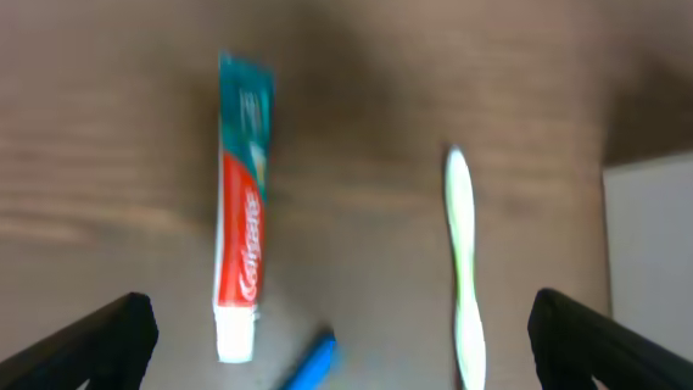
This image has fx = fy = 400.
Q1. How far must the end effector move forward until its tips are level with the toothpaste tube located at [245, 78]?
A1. 13.5 centimetres ahead.

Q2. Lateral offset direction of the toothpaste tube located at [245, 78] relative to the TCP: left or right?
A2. Left, I think.

